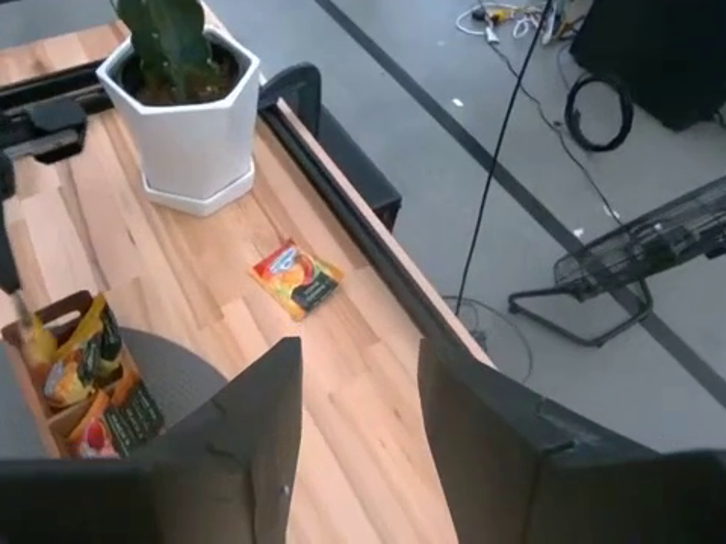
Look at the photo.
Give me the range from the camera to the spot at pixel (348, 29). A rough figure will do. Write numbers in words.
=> two hundred twenty-two centimetres
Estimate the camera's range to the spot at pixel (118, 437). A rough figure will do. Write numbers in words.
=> thirty-three centimetres
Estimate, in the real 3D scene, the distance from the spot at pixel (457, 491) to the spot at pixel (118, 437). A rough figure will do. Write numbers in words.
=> thirty-two centimetres
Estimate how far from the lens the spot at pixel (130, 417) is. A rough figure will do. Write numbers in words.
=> thirty-three centimetres
